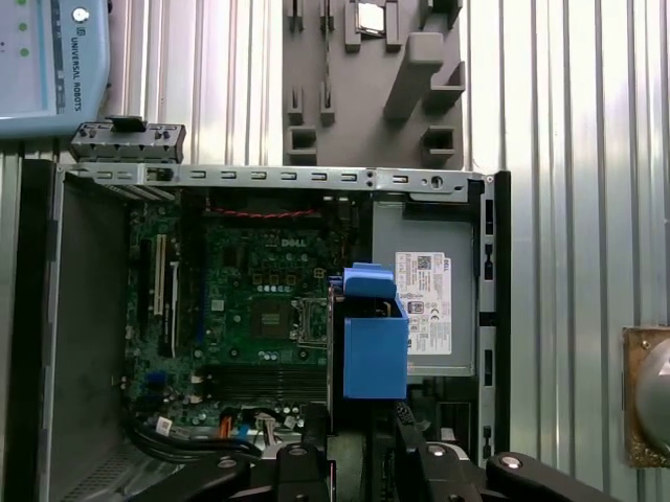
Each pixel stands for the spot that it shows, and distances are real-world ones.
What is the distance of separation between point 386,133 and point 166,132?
0.791 ft

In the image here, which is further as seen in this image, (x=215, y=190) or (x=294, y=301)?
(x=294, y=301)

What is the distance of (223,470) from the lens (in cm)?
10.1

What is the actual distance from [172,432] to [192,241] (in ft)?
0.600

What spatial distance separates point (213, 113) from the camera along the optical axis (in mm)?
475

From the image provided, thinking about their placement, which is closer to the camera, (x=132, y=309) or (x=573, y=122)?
(x=132, y=309)

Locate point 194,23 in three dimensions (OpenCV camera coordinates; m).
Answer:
(-0.165, -0.272, 0.480)

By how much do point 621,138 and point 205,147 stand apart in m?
0.487

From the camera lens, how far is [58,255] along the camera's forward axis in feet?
0.990

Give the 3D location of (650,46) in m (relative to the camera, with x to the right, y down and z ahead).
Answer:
(0.377, -0.251, 0.490)

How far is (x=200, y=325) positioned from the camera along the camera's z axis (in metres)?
0.440

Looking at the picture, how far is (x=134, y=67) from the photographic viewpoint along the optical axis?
0.477 m

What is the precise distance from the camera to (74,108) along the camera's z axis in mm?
440

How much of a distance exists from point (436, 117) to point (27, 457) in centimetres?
48.7

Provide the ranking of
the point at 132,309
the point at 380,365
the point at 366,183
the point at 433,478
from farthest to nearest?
the point at 132,309, the point at 366,183, the point at 380,365, the point at 433,478

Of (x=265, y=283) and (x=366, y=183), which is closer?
(x=366, y=183)

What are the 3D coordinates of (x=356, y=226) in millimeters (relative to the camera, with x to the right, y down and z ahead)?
(23, -32, 451)

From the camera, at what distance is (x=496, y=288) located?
0.306 metres

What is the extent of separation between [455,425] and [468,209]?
164 mm

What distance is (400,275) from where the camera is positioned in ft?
1.037

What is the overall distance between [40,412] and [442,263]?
0.313m

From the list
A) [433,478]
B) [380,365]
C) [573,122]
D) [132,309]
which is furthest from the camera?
[573,122]

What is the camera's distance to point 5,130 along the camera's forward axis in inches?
17.47
